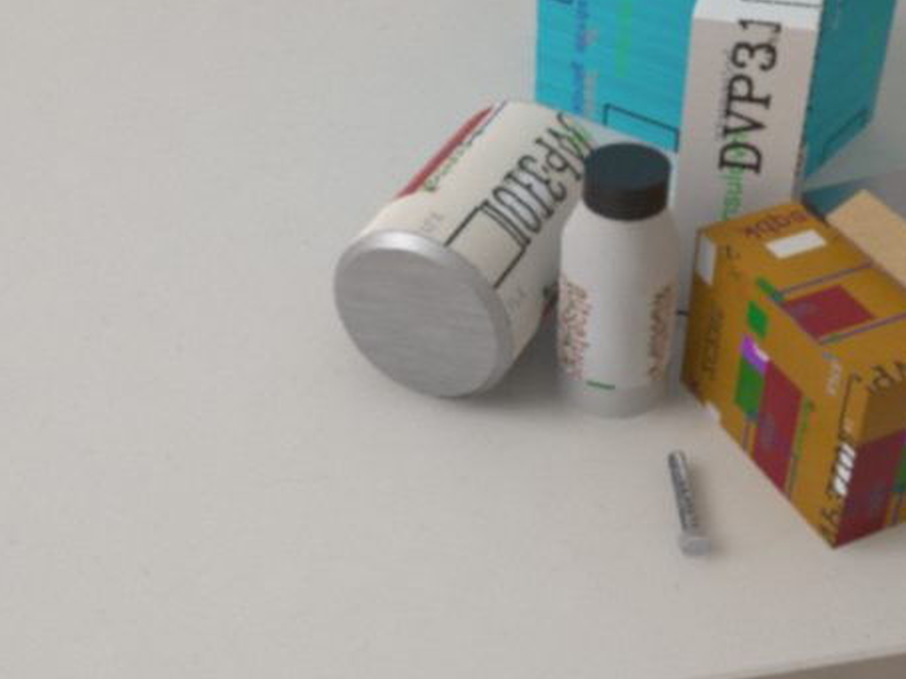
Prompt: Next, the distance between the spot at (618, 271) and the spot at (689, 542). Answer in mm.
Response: approx. 95 mm

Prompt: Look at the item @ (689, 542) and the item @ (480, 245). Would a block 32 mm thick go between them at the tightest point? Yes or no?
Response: yes

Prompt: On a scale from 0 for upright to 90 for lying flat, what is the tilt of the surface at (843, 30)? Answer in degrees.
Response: approx. 0 deg

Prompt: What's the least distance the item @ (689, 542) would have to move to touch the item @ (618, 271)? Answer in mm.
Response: approx. 28 mm

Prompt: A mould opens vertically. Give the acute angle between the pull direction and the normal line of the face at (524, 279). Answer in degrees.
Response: approx. 65 deg

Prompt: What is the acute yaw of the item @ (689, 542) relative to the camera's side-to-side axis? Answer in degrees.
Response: approx. 88 deg

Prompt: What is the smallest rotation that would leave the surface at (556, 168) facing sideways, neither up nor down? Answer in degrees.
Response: approx. 52 deg

